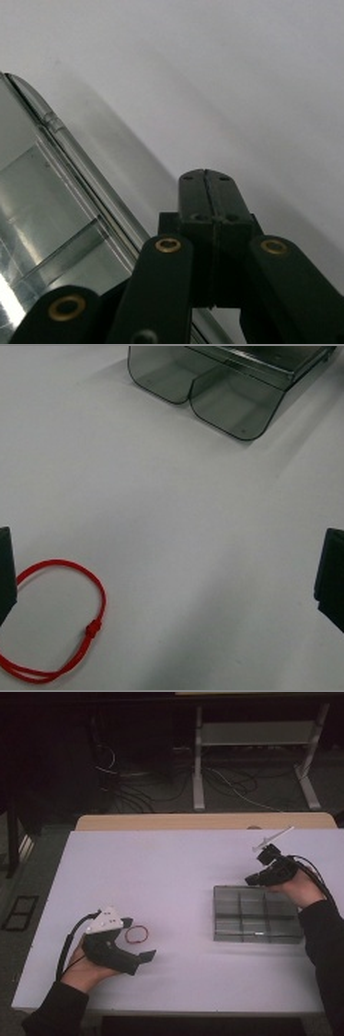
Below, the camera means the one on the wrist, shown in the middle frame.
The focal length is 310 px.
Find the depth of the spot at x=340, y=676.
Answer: Around 143 mm.
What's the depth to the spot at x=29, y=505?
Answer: Around 161 mm.
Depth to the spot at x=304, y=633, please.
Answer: Around 151 mm.
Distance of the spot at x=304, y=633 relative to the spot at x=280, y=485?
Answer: Around 98 mm.
